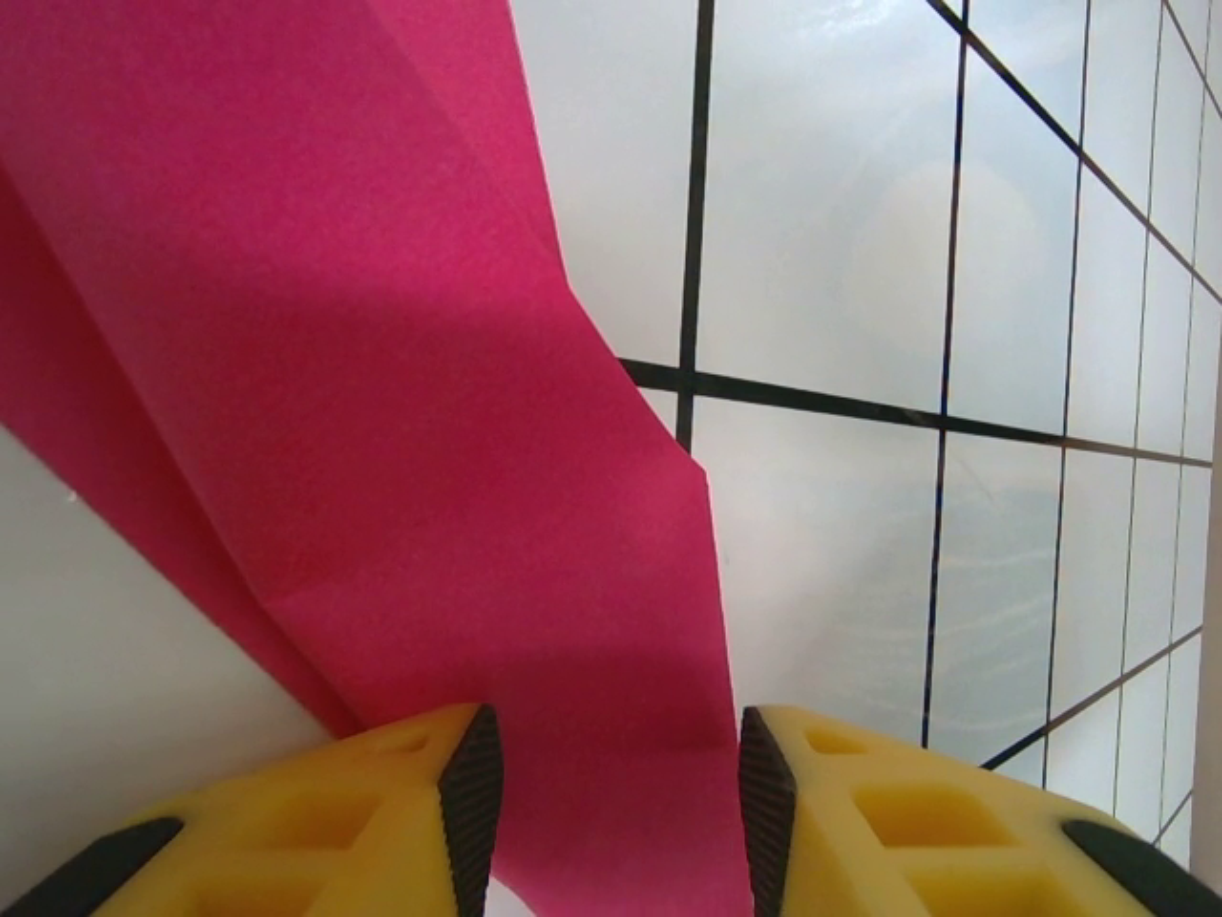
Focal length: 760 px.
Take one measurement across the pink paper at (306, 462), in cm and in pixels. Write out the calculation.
Physical size ~ 6.7 cm
Edges: (72, 484), (664, 430)
Apparent size = sqrt((664 - 72)**2 + (484 - 430)**2) = 594 px
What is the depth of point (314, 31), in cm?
7.6
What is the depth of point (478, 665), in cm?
9.4
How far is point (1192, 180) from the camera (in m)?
0.386
